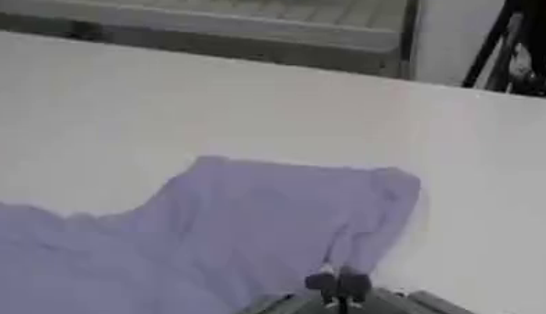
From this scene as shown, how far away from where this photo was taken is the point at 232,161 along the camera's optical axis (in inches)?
12.92

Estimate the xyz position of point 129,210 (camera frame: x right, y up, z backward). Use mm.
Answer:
(-84, -32, -284)

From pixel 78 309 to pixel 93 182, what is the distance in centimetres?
11.0

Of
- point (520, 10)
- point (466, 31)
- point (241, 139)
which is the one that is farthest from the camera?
point (466, 31)

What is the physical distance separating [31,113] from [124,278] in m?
0.23

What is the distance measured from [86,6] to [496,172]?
0.94 meters

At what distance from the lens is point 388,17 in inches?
35.93

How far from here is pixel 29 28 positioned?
1233 mm

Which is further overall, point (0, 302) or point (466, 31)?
point (466, 31)

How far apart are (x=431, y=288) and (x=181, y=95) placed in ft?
0.95

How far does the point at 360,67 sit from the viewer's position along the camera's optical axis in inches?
46.71

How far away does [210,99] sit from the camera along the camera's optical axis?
42.2 centimetres

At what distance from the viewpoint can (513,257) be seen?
0.780 ft

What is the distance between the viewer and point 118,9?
0.99 m

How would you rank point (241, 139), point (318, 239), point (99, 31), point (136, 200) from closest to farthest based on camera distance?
point (318, 239)
point (136, 200)
point (241, 139)
point (99, 31)

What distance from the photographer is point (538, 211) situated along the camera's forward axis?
0.27 meters

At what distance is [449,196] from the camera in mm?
288

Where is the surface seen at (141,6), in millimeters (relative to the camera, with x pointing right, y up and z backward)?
(-267, 308, -1001)

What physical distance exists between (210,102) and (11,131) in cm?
15.3

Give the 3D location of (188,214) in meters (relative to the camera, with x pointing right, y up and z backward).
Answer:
(-0.049, -0.034, -0.278)

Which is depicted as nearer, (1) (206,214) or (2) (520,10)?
(1) (206,214)

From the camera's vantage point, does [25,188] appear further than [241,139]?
No

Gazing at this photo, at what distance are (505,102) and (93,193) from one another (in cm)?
35.3
